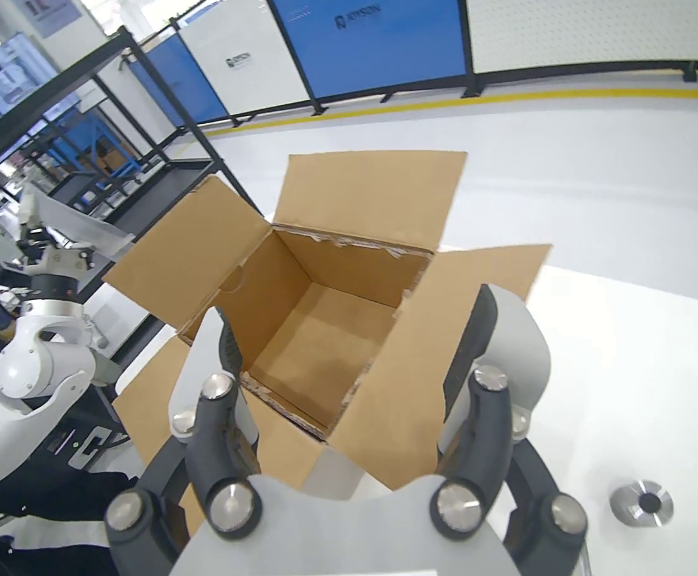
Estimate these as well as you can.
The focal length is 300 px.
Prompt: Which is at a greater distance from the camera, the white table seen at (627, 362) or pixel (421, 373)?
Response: the white table seen at (627, 362)

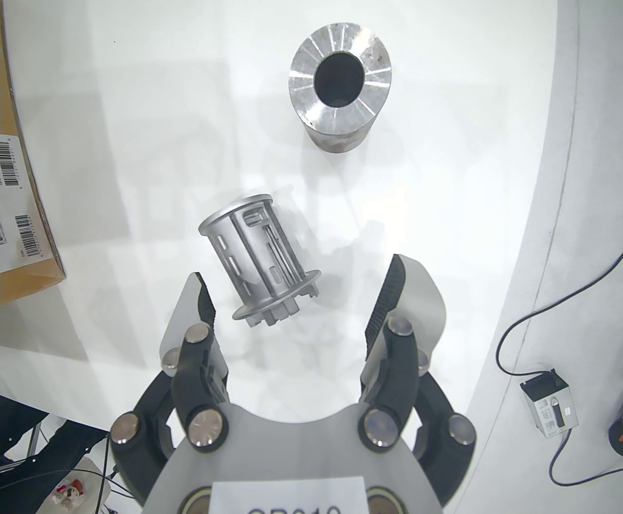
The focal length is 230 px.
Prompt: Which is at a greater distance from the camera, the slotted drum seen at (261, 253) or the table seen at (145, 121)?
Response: the table

